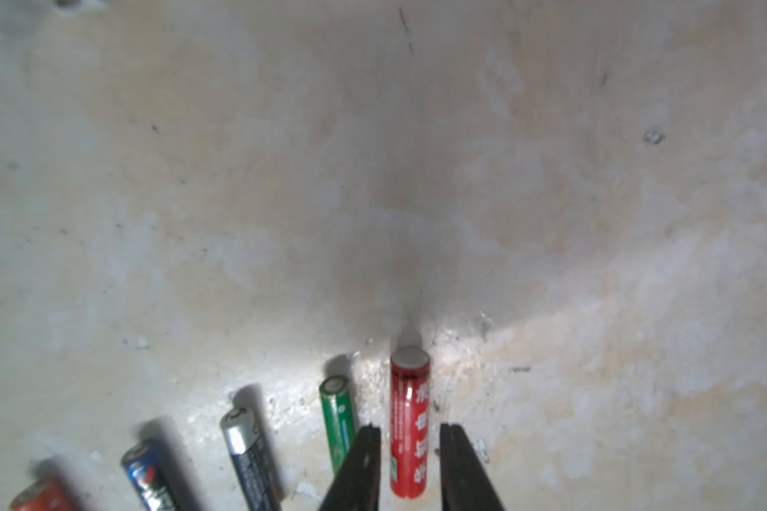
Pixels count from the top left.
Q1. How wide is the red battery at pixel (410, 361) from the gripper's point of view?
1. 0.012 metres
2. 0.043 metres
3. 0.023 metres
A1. 1. 0.012 metres

